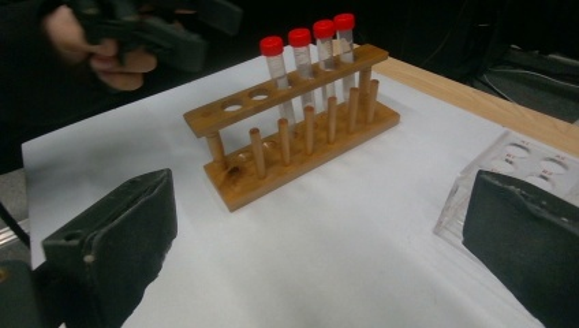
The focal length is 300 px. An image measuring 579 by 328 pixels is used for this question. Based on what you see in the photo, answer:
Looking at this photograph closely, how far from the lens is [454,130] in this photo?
0.365 metres

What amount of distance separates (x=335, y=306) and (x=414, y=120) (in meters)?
0.263

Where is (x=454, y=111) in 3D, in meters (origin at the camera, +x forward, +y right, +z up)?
(0.394, 0.220, 0.069)

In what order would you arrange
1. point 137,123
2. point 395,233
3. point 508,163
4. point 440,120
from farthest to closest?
point 137,123 > point 440,120 > point 395,233 > point 508,163

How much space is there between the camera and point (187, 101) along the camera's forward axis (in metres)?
0.471

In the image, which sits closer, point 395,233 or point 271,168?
point 395,233

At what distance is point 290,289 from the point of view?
0.237m

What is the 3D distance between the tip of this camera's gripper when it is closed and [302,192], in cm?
20.1

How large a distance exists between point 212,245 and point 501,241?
9.48 inches

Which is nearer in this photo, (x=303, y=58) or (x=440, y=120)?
(x=303, y=58)

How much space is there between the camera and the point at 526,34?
174.9 cm

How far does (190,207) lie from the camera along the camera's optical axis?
308mm

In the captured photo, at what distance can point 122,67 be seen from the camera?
9.85 inches

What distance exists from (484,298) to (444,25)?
1.448 metres

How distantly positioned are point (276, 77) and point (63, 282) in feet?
0.857

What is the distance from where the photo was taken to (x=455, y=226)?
0.246m

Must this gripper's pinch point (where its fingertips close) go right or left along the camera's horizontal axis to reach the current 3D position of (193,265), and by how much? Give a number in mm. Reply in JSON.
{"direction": "left", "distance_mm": 92}

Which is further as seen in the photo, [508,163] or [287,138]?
[287,138]

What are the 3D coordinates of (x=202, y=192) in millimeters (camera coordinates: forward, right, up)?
(323, -94, -31)

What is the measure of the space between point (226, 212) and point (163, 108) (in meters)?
0.247

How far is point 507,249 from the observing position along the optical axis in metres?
0.073

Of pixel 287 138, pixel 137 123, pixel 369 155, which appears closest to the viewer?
pixel 287 138

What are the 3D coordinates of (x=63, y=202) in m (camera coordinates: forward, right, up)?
(0.323, -0.247, -0.043)

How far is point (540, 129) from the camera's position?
38.6cm

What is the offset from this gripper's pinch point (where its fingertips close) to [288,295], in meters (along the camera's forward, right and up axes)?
(0.121, -0.009, -0.098)

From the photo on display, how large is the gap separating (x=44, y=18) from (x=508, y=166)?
38.8cm

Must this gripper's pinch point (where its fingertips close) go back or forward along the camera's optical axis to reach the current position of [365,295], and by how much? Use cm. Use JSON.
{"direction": "forward", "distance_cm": 11.7}
